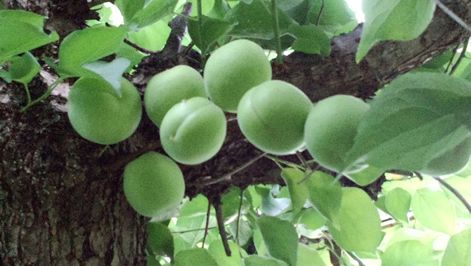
Quick check: how far is point (363, 210) from the shaded leaf at (357, 222)? Roughly is fine. -> 1cm.
Quick check: how far is the green leaf at (89, 46) from the green plum at (333, 129)? Roughly is fine. -> 15cm.
Quick check: how far is point (95, 179) from point (92, 34)? Roughly is fine. -> 12cm.
